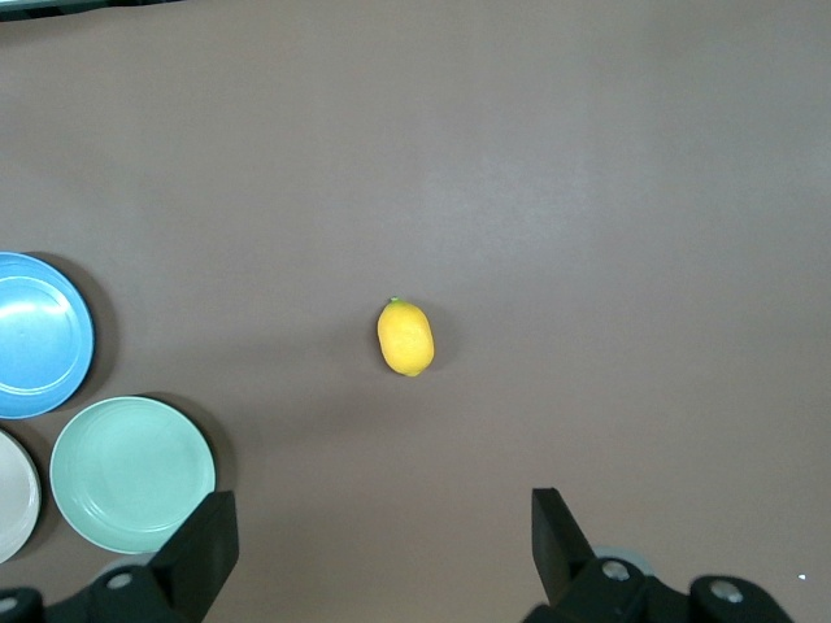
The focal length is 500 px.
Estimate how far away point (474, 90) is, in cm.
58.3
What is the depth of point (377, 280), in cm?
60.3
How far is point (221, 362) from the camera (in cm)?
61.1
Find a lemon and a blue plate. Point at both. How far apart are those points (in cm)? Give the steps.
Lemon: pixel (405, 336), depth ≈ 53.9 cm
Blue plate: pixel (47, 338), depth ≈ 59.0 cm
Offset across the image ≈ 42.7 cm
Depth offset = 59.0 - 53.9 = 5.1 cm
Straight-line distance = sqrt(offset across the image^2 + depth offset^2) = sqrt(42.7^2 + 5.1^2) = 43.0 cm
